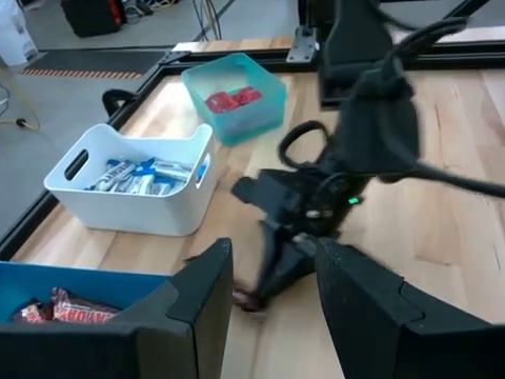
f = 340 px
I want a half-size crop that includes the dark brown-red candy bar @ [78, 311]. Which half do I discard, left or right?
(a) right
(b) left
a
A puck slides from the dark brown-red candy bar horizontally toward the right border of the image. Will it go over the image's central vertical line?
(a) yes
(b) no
a
